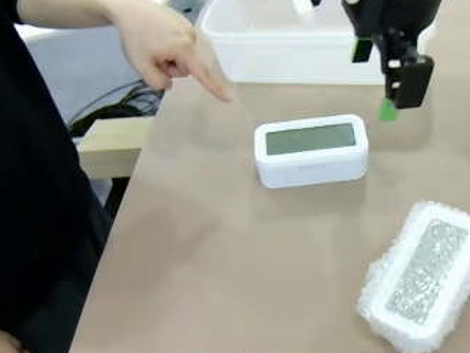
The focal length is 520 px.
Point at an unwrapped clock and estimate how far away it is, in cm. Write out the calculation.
Position in the image: (311, 151)
Edges: (254, 158), (369, 145)
Size in the image = sqrt((369 - 254)^2 + (158 - 145)^2) = 116 px
Actual size: about 13.7 cm
Depth = focal length * actual size / size in the image = 520 * 13.7 / 116 = 61.4 cm
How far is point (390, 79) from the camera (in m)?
0.49
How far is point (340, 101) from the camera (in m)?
0.72
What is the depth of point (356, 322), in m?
0.53
